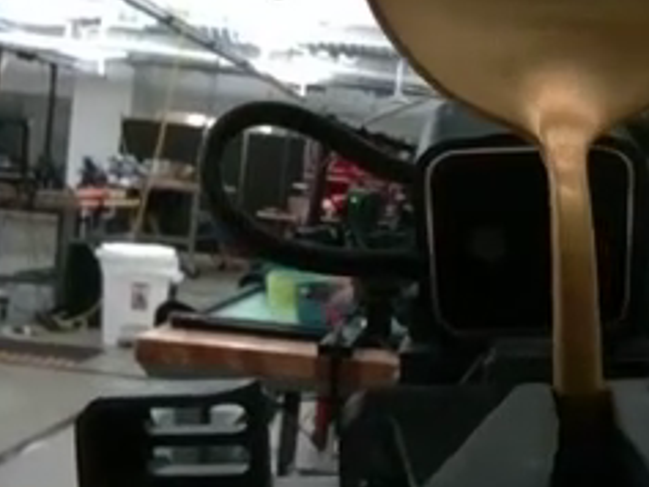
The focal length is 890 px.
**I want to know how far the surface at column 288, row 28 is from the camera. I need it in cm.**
Approx. 537.2 cm

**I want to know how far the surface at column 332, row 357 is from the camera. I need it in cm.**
Approx. 156.0 cm

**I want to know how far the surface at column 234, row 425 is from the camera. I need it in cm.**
Approx. 19.7 cm

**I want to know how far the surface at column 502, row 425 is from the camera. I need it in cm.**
Approx. 8.8 cm

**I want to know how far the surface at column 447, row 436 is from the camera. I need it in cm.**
Approx. 15.9 cm

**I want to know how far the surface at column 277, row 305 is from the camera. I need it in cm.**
Approx. 188.8 cm

